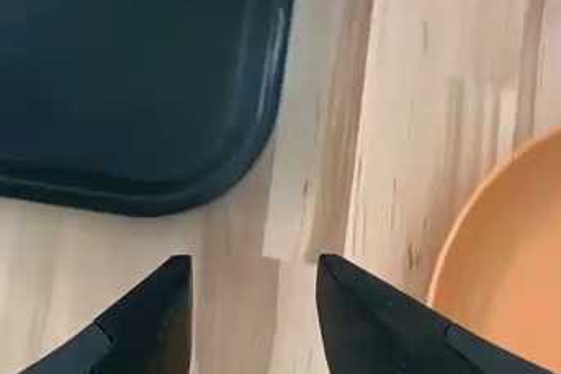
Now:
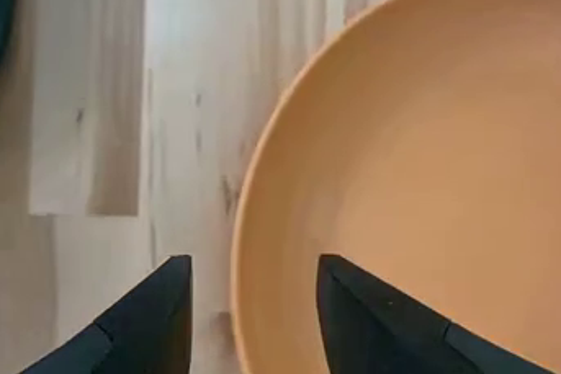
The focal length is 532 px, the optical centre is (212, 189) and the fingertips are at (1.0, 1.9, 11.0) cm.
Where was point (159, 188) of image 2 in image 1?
[360, 247]
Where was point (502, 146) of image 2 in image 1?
out of view
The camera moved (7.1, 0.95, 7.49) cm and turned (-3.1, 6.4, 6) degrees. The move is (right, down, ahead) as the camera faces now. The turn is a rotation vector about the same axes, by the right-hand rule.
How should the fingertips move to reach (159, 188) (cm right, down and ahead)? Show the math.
Match in image 1: (360, 247)
Lens distortion: small
Corrected for the turn = (360, 247) rotated by (3.1, -6.4, -6) degrees = (301, 205)
Parallax in x = 301 - 159 = 142 px
Pixels from centre = 301 - 212 = 89 px
Depth = (focal length * move right - pixels from centre * move ahead) / parallax = (532 * 7.1 - 89 * 7.49) / 142 = (3777.2 - 666.61) / 142 = 3110.59 / 142 = 21.9 cm
Right of the camera = (x - centre x) * depth / focal length = (159 - 212) * 21.9 / 532 = -2.2 cm
Down from the camera = (y - centre y) * depth / focal length = (188 - 189) * 21.9 / 532 = 0.0 cm
Offset = (right, down, depth) - fingertips = (-2.2, 0.0, 21.9) - (1.0, 1.9, 11.0) = (-3.2, -1.9, 10.9) cm
Between the fingers? no
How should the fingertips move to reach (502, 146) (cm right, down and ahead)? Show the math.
Match in image 1: out of view, so can't triangulate
Depth ~ 24.1 cm
Right of the camera ~ 13.3 cm
Down from the camera ~ -2.0 cm
Offset = (right, down, depth) - fingertips = (13.3, -2.0, 24.1) - (1.0, 1.9, 11.0) = (12.3, -3.9, 13.1) cm
Between the fingers? no
